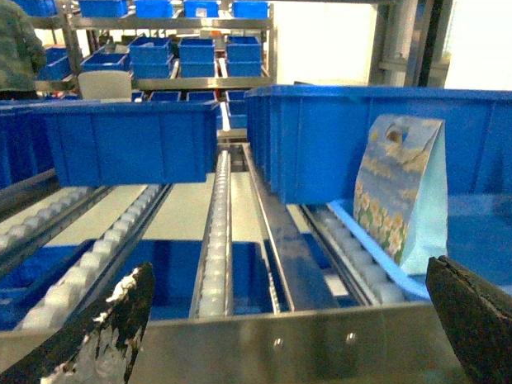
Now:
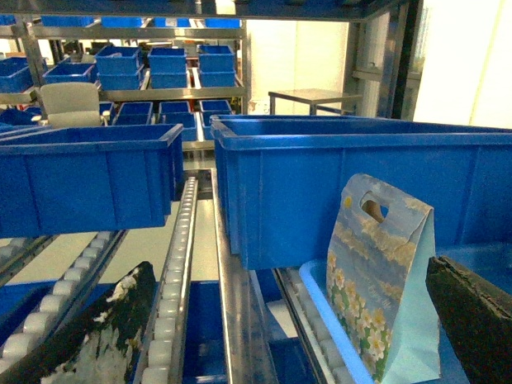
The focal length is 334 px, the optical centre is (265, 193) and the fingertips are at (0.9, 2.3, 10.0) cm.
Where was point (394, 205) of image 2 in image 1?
[413, 128]
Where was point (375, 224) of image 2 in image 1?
[397, 146]
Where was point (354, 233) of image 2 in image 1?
[379, 159]
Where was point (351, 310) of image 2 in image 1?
[375, 222]
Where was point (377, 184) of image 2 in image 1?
[400, 118]
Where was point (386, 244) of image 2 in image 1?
[405, 158]
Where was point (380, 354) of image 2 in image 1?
[398, 247]
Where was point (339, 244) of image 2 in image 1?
[366, 173]
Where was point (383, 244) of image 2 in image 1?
[403, 158]
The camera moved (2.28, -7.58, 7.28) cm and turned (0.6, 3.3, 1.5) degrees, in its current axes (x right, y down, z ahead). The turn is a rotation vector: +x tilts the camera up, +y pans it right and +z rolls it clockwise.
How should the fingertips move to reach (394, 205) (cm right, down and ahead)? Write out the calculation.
In image 1: (413, 128)
Lens distortion: small
With the camera's turn undone = (413, 128) rotated by (-0.6, -3.3, -1.5) degrees = (389, 130)
Disparity in y = 130 - 205 = -75 px
Pixels from centre = 130 - 193 = -63 px
Depth = (focal length * move down - pixels from centre * move ahead) / disparity = (334 * (-7.58) - (-63) * 7.28) / (-75) = (-2531.72 - (-458.64)) / (-75) = -2073.08 / (-75) = 27.6 cm
Right of the camera = (x - centre x) * depth / focal length = (394 - 265) * 27.6 / 334 = 10.7 cm
Down from the camera = (y - centre y) * depth / focal length = (205 - 193) * 27.6 / 334 = 1.0 cm
Offset = (right, down, depth) - fingertips = (10.7, 1.0, 27.6) - (0.9, 2.3, 10.0) = (9.8, -1.3, 17.6) cm
Between the fingers? no
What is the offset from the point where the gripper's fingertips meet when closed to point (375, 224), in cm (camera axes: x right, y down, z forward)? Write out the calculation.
In image 1: (397, 146)
Lens distortion: small
With the camera's turn undone = (397, 146) rotated by (-0.6, -3.3, -1.5) degrees = (374, 147)
Disparity in y = 147 - 224 = -77 px
Pixels from centre = 147 - 193 = -46 px
Depth = (focal length * move down - pixels from centre * move ahead) / disparity = (334 * (-7.58) - (-46) * 7.28) / (-77) = (-2531.72 - (-334.88)) / (-77) = -2196.84 / (-77) = 28.5 cm
Right of the camera = (x - centre x) * depth / focal length = (375 - 265) * 28.5 / 334 = 9.4 cm
Down from the camera = (y - centre y) * depth / focal length = (224 - 193) * 28.5 / 334 = 2.6 cm
Offset = (right, down, depth) - fingertips = (9.4, 2.6, 28.5) - (0.9, 2.3, 10.0) = (8.5, 0.3, 18.5) cm
Between the fingers? no
